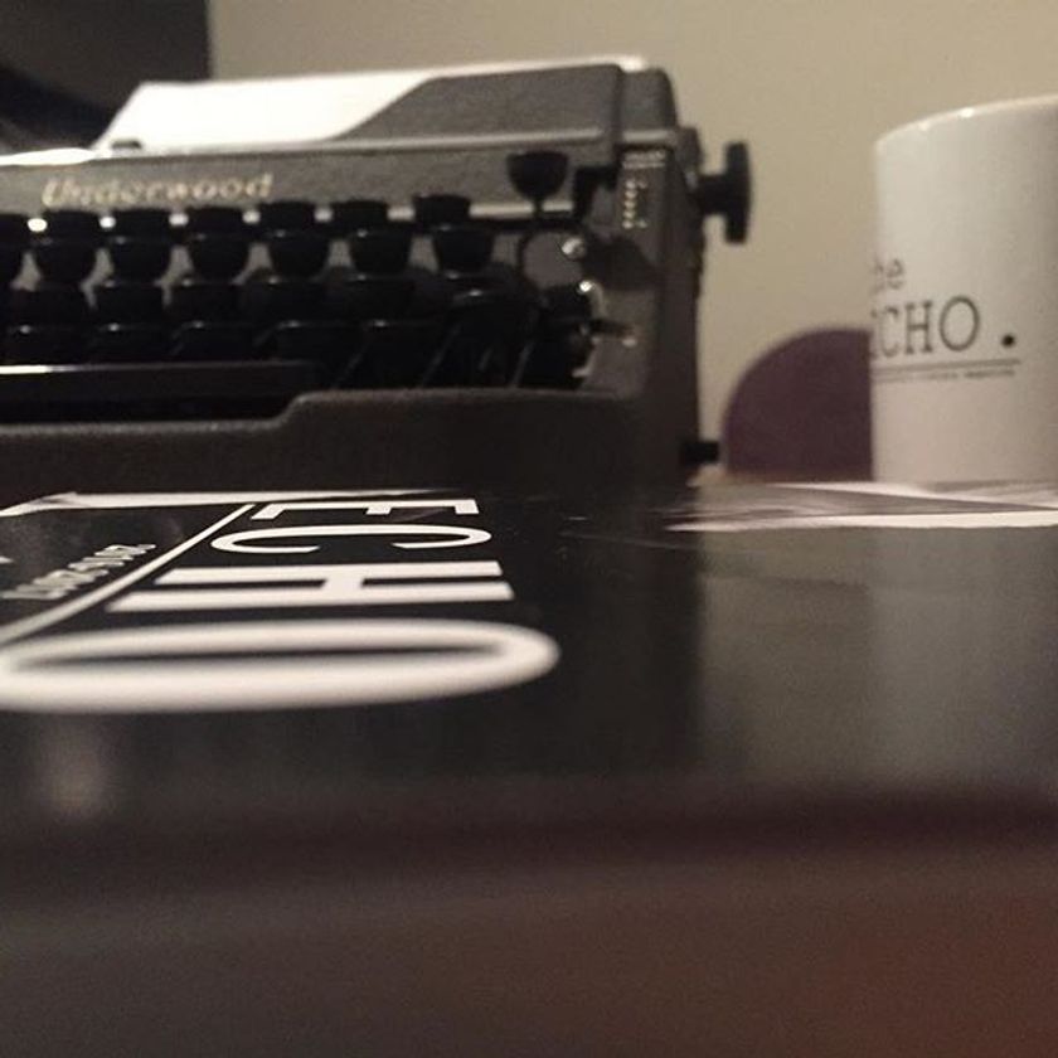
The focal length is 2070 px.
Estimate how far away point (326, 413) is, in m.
0.336
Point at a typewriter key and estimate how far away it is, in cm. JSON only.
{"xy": [281, 300], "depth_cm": 36.4}
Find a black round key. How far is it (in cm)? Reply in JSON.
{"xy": [370, 297], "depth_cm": 36.0}
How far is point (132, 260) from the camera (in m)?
0.371
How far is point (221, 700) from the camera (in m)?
0.198
